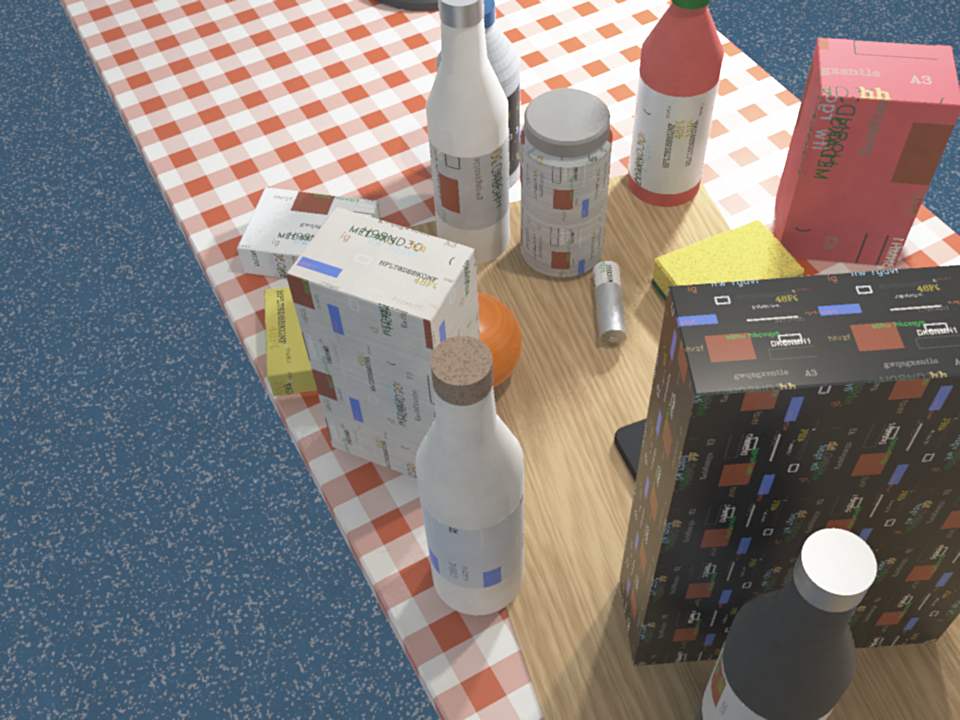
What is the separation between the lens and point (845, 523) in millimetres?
506

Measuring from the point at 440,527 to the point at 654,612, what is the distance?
0.128m

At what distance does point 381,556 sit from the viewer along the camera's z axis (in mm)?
693

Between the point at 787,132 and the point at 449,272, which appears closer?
the point at 449,272

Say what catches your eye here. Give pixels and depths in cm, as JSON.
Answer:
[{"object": "battery", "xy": [609, 304], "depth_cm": 79.0}]

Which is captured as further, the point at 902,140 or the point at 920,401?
the point at 902,140

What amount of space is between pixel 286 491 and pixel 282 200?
100.7cm

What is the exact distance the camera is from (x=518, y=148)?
88.1 cm

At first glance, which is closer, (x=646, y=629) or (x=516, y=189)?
(x=646, y=629)

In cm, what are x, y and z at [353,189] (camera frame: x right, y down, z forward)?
(-11.1, -14.9, 90.8)

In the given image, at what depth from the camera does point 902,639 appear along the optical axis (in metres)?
0.635

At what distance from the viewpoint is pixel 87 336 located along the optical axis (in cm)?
200.9

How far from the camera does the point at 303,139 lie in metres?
0.950

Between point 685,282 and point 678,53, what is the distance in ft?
0.555

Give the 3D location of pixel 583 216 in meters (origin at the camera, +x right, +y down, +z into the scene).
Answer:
(0.078, -0.107, 0.777)

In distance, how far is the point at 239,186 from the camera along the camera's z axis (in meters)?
0.915

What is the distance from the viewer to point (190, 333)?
6.576 feet

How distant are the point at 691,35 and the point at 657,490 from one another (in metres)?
0.397
